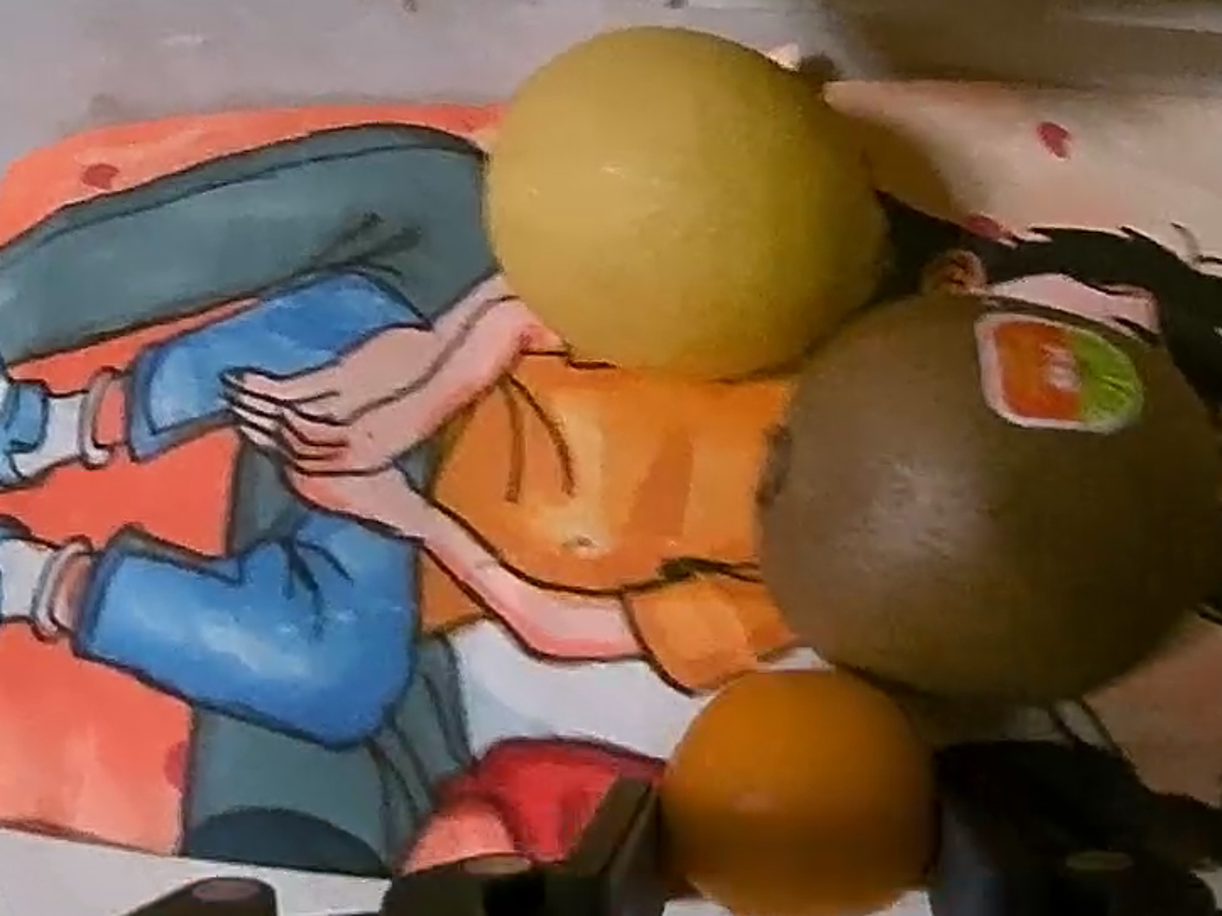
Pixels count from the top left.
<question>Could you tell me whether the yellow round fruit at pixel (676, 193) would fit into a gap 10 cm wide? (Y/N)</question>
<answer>Y.</answer>
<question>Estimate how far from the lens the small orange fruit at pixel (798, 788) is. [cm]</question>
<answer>14.2 cm.</answer>
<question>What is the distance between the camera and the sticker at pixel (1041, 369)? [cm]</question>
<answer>15.5 cm.</answer>
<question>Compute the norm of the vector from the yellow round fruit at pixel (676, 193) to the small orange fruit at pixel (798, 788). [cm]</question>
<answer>8.6 cm.</answer>
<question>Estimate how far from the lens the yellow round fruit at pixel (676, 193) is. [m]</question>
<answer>0.176 m.</answer>
